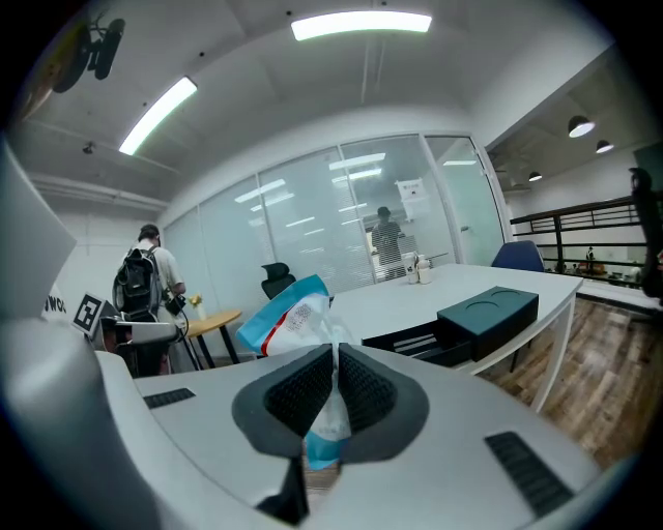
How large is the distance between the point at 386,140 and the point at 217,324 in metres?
2.70

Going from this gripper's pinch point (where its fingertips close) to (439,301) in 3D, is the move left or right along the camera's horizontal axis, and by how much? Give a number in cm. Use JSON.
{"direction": "right", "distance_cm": 42.3}

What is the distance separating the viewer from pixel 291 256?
5.696 feet

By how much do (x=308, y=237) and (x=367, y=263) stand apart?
2.343ft

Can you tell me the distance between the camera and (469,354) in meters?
0.23

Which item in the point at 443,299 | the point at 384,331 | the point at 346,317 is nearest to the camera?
the point at 384,331

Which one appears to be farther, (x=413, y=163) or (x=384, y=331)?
(x=413, y=163)

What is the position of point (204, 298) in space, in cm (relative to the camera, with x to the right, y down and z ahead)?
(-192.7, 48.7, 187.1)

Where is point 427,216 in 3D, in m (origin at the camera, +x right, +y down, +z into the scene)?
(1.053, -0.562, 1.608)

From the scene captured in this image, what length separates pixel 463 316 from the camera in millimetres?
289

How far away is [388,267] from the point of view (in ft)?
5.46

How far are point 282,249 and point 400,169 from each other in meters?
1.68

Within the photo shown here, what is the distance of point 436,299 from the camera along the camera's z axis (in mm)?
580

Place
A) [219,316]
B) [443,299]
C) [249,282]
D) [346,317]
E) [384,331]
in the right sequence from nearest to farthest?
[384,331] < [443,299] < [346,317] < [219,316] < [249,282]

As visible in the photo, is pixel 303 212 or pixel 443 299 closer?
pixel 443 299

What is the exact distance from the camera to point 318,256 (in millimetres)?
1715

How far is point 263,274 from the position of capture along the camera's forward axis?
5.817 feet

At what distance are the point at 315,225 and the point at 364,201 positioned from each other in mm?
603

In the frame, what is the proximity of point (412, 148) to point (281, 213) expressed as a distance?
5.964 ft

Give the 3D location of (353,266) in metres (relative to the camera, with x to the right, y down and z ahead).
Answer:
(0.196, 0.012, 1.694)

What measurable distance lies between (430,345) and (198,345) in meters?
3.27

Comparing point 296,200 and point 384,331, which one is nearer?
point 384,331

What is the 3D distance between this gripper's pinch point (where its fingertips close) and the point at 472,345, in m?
0.31

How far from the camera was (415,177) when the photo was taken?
1586 mm

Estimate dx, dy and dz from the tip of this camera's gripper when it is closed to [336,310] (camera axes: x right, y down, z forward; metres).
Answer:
(0.009, 0.192, 0.729)

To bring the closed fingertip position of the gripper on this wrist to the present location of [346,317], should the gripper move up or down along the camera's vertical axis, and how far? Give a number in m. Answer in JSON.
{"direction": "down", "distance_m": 0.183}

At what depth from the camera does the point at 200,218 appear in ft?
5.91
